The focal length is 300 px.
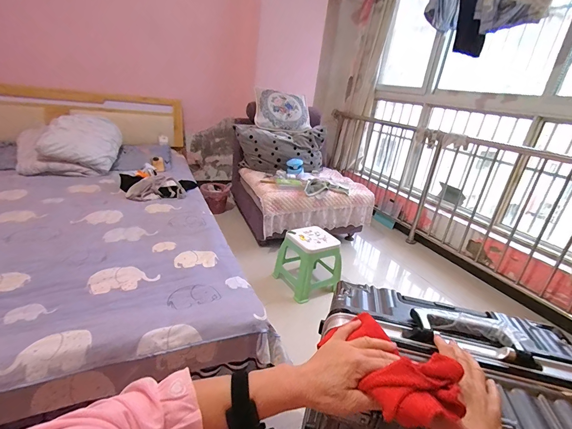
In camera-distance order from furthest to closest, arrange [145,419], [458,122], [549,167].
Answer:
1. [458,122]
2. [549,167]
3. [145,419]

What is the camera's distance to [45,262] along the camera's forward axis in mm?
1043

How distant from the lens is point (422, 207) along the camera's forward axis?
2441 mm

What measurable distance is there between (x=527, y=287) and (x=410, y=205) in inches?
38.96

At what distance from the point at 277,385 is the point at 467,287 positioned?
225.9cm

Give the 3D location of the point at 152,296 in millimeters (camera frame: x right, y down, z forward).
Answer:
(-415, 256, 932)

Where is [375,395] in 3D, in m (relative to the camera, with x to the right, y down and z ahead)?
(0.103, 0.208, 0.344)

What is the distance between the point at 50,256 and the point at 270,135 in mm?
1650

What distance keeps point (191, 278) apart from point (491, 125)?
2354 mm

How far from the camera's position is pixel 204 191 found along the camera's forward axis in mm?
2467

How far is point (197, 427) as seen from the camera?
324mm

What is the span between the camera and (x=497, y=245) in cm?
194.7

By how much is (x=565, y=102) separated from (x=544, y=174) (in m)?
0.447

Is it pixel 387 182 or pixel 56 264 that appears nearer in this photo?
pixel 56 264

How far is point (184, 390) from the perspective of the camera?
341 millimetres

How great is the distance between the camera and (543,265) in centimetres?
173.5

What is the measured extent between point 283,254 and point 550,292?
5.025ft

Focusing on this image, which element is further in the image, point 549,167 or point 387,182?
point 387,182

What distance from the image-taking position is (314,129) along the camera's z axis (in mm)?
2405

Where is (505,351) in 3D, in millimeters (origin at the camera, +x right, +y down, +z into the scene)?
(345, 217, 471)

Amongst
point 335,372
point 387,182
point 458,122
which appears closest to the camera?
point 335,372

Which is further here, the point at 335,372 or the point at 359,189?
the point at 359,189

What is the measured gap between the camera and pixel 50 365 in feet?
2.198
